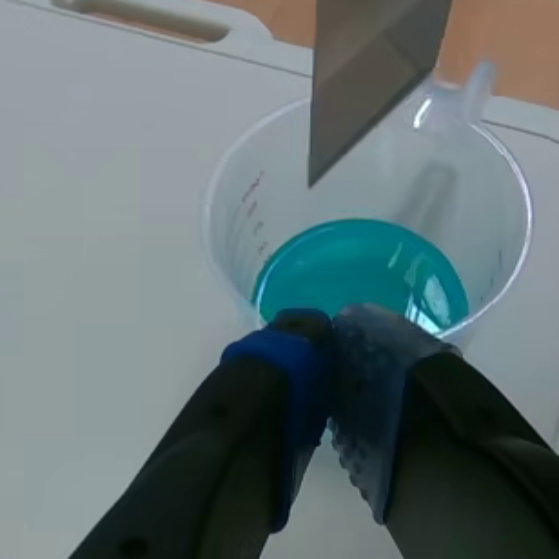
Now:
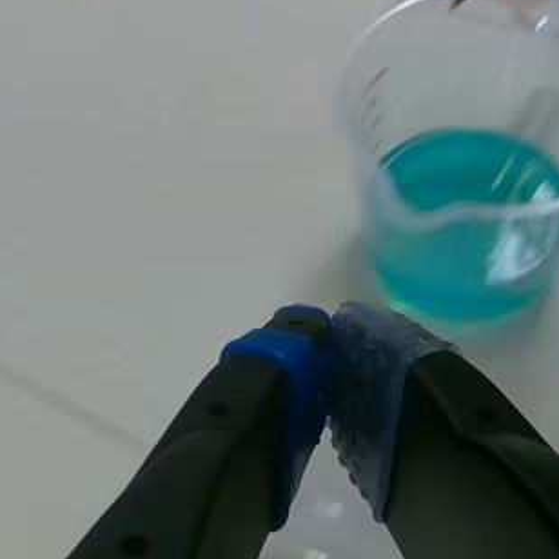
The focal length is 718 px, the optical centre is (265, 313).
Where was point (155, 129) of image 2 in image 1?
[40, 224]
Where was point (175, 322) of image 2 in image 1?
[67, 438]
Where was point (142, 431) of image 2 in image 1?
out of view
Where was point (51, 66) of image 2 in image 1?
out of view
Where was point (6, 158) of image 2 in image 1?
out of view
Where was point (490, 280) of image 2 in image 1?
hidden
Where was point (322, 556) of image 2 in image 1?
out of view
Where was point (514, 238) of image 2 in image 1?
hidden
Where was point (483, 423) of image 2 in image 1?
on the gripper
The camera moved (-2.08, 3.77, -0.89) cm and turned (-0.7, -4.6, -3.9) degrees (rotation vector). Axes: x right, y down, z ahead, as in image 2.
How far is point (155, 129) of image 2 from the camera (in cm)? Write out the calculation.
Same point in image 1: (40, 224)
Lens distortion: small
With the camera's turn undone = (40, 224) rotated by (0.7, 4.6, 3.9) degrees = (108, 204)
Parallax in y = 204 - 129 = 75 px
Pixels from centre = 204 - 313 = -109 px
Depth = (focal length * move down - pixels from centre * move ahead) / parallax = (718 * 3.77 - (-109) * (-0.89)) / 75 = (2706.86 - 97.01) / 75 = 2609.85 / 75 = 34.8 cm
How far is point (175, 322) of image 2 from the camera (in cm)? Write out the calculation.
Same point in image 1: (67, 438)
Lens distortion: small
With the camera's turn undone = (67, 438) rotated by (0.7, 4.6, 3.9) degrees = (121, 415)
Parallax in y = 415 - 322 = 93 px
Pixels from centre = 415 - 313 = 102 px
Depth = (focal length * move down - pixels from centre * move ahead) / parallax = (718 * 3.77 - 102 * (-0.89)) / 93 = (2706.86 - (-90.78)) / 93 = 2797.64 / 93 = 30.1 cm
